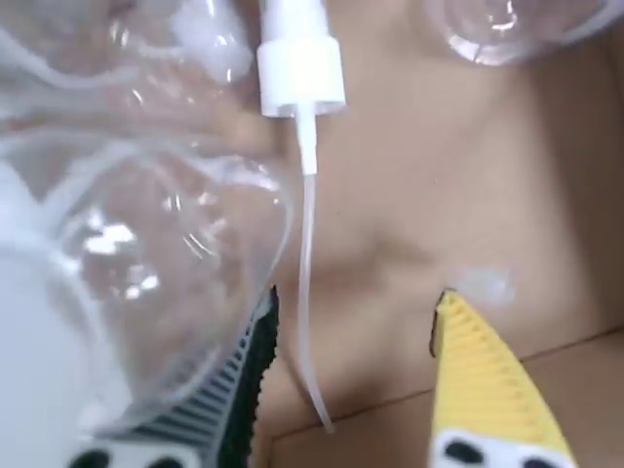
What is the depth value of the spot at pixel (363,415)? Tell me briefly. Looking through the camera, the spot at pixel (363,415) is about 5.8 inches away.
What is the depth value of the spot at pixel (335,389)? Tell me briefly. Looking through the camera, the spot at pixel (335,389) is about 5.7 inches away.
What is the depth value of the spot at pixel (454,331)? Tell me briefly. Looking through the camera, the spot at pixel (454,331) is about 4.7 inches away.
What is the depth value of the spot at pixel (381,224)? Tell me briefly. Looking through the camera, the spot at pixel (381,224) is about 5.1 inches away.
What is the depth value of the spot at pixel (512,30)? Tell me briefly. Looking through the camera, the spot at pixel (512,30) is about 4.6 inches away.
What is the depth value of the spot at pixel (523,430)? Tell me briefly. Looking through the camera, the spot at pixel (523,430) is about 3.5 inches away.
